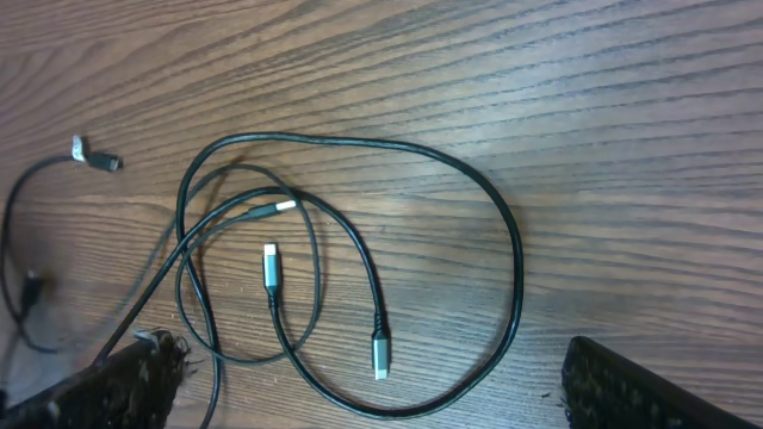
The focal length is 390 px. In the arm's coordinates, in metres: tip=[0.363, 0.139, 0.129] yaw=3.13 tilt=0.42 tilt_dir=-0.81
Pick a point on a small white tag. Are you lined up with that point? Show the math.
Small white tag: pixel (79, 148)
Spot straight below the gripper: (449, 244)
Error right in the picture ≈ -0.287 m
Error up in the picture ≈ 0.058 m
Picture right, in the arm's axes = (cos(yaw), sin(yaw)) = (cos(3.13), sin(3.13)) = (-1.000, 0.012)
Picture up, in the arm's axes = (-sin(yaw), cos(yaw)) = (-0.012, -1.000)
Move = error right × picture right + error up × picture up = -0.287 × (-1.000, 0.012) + 0.058 × (-0.012, -1.000) = (0.286, -0.061) m
New position = tip + move = (0.363, 0.139) + (0.286, -0.061) = (0.649, 0.078) m
Distance to move = √(0.286² + (-0.061)²) = 0.292 m
Lined up (within 0.02 m)? 0.292 ≥ 0.02, so no
